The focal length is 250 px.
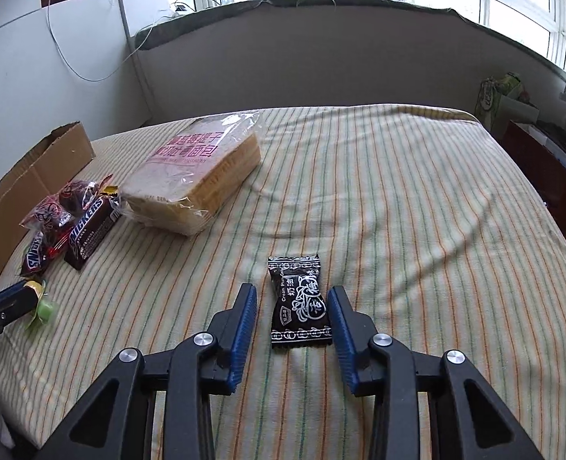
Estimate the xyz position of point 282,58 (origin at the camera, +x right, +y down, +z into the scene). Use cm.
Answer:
(-0.5, -46.5, 57.0)

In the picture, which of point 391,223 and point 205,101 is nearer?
point 391,223

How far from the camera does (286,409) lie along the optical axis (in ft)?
0.293

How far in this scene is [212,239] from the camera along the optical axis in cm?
16.3

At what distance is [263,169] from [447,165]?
168 millimetres

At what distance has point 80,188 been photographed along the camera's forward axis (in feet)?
0.631

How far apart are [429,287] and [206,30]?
30.52 inches

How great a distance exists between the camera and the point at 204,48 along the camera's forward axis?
56.4cm

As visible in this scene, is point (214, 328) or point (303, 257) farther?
point (303, 257)

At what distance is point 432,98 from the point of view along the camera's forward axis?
572mm

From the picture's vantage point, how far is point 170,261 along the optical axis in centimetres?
15.4

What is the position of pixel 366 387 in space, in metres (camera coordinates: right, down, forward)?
(0.025, 0.047, 0.062)

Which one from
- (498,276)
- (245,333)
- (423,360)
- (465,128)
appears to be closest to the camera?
(423,360)

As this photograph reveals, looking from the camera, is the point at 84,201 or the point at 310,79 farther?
the point at 310,79

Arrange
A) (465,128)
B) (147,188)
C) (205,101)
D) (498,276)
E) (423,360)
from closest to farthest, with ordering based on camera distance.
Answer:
1. (423,360)
2. (498,276)
3. (147,188)
4. (465,128)
5. (205,101)

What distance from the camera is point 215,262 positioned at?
150 mm

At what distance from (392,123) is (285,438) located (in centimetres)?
29.5

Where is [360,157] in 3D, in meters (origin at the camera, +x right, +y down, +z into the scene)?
(0.068, -0.064, 0.209)

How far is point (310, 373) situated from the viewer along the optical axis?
0.099 m

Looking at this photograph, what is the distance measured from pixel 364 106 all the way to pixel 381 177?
14.8 centimetres

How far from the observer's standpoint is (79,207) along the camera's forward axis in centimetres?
18.5

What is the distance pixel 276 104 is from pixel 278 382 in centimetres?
72.6

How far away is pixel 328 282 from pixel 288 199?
0.239ft
